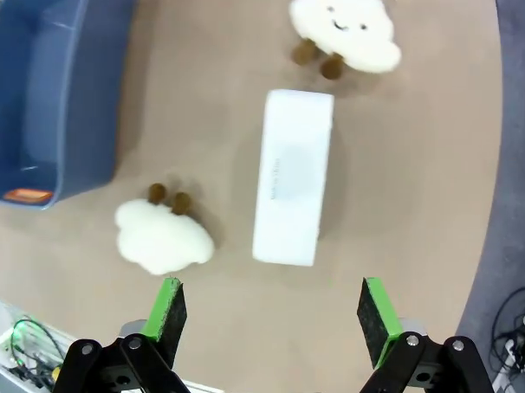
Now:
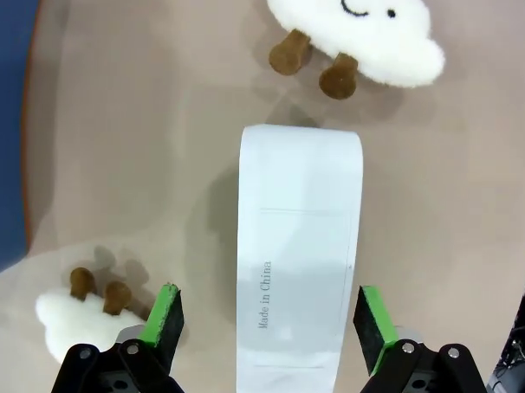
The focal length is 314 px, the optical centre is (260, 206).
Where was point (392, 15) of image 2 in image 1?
[364, 28]
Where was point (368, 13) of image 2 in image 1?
[348, 27]
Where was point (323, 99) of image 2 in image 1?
[323, 80]
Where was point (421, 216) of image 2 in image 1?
[391, 160]
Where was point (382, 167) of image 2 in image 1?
[362, 125]
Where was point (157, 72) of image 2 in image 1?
[221, 61]
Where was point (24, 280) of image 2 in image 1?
[103, 203]
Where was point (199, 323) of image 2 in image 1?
[235, 229]
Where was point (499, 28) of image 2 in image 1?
[456, 32]
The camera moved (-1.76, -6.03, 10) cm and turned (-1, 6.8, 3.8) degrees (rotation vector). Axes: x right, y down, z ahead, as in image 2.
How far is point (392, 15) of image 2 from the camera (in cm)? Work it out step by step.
Match in image 1: (364, 28)
Lens distortion: too large to triangulate
Estimated depth ≈ 13.8 cm
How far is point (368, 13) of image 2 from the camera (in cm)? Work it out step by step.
Match in image 1: (348, 27)
Lens distortion: too large to triangulate
Estimated depth ≈ 13.6 cm
